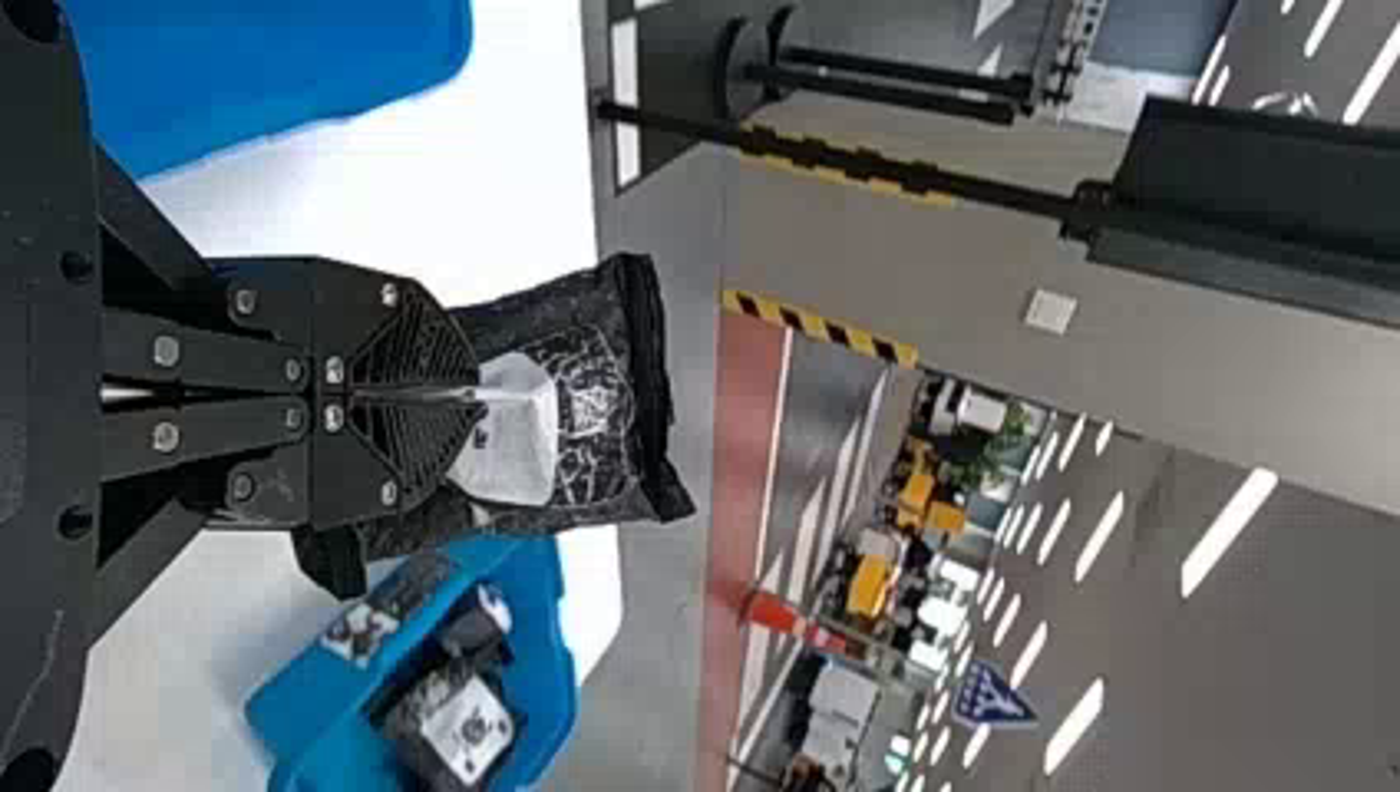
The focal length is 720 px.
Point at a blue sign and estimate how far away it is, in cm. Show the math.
Location: (988, 704)
Edges: (995, 668), (995, 727)
Apparent span = 727 - 668 = 59 px
Real span ≈ 38.4 cm
Distance from the camera = focal length · real span / apparent span = 720 · 38.4 / 59 = 468.6 cm
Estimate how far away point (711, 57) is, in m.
2.22
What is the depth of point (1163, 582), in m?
4.78
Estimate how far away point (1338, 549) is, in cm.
331.6
